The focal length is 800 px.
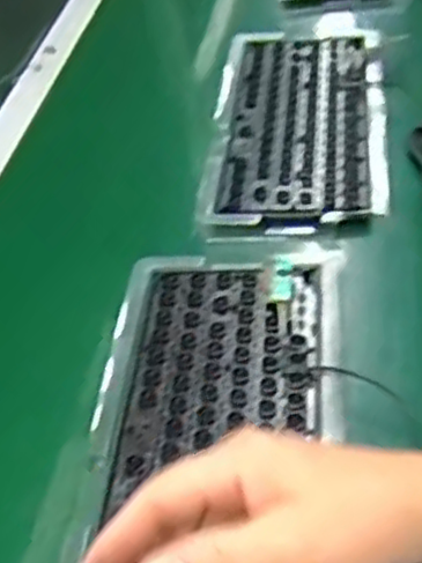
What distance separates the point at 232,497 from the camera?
0.294 metres

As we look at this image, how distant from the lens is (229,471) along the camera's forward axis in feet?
0.959

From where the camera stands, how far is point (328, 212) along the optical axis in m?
0.644

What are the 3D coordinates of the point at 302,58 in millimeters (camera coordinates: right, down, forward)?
(93, -224, 833)

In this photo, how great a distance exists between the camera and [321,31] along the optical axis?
908mm

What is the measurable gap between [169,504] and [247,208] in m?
0.389

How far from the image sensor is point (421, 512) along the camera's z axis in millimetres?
280

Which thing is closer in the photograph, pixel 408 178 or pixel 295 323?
pixel 295 323

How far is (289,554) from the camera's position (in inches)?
10.73

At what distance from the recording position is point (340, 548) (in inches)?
10.82

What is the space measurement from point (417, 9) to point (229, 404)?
0.622m

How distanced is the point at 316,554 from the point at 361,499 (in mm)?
26

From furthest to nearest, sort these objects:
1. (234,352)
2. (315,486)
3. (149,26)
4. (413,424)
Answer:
(149,26) → (234,352) → (413,424) → (315,486)

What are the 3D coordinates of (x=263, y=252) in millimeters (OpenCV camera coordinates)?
(42, -23, 643)

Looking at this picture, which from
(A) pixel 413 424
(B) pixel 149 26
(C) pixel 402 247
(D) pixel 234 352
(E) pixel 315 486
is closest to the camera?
(E) pixel 315 486

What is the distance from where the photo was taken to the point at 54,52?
956mm

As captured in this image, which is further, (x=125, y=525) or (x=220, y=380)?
(x=220, y=380)

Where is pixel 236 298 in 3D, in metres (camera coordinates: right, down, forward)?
(0.018, 0.013, 0.579)

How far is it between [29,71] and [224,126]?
0.910 ft

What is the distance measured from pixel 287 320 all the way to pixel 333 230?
0.115 meters

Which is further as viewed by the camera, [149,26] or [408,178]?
[149,26]

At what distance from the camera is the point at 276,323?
55.1cm

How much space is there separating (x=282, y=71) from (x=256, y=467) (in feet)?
1.997
